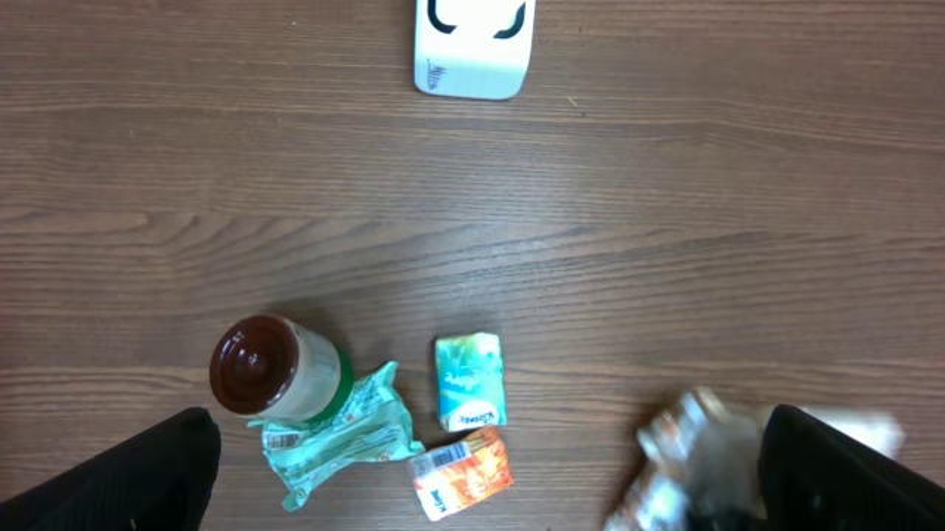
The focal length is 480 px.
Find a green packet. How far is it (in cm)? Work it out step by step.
Position in the image: (365, 435)
Opposite edges: (271, 466), (405, 408)
Size in the image = sqrt((405 - 271)^2 + (466 - 408)^2) = 146 px
Actual size: about 10.9 cm
Depth = focal length * actual size / size in the image = 480 * 10.9 / 146 = 35.8 cm
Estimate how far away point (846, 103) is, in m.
0.46
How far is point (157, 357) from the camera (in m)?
0.38
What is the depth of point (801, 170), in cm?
45.3
